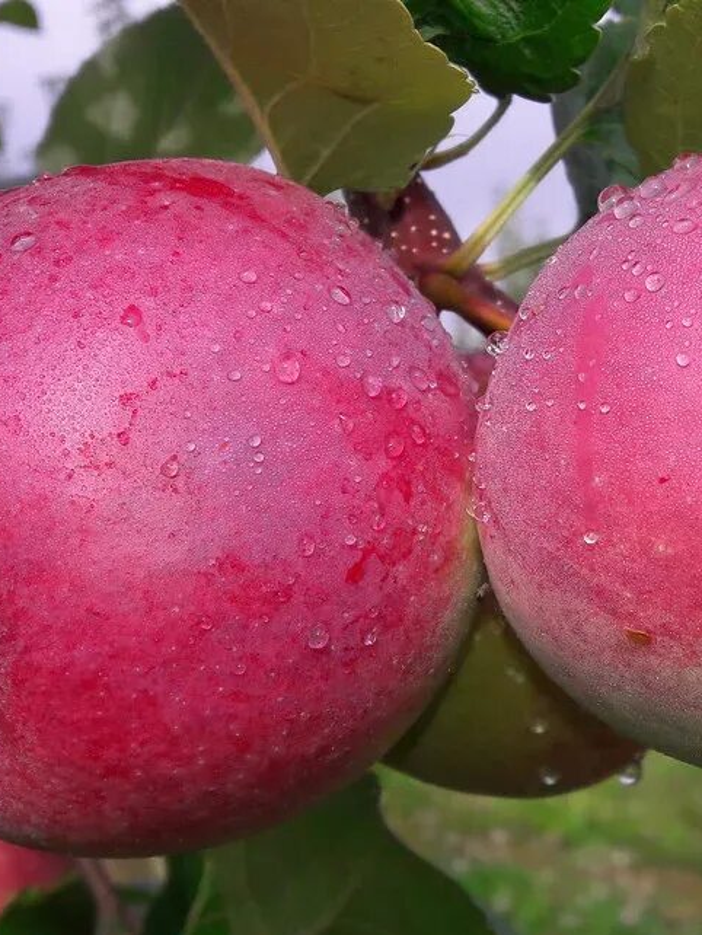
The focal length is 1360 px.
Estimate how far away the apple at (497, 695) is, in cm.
20.1
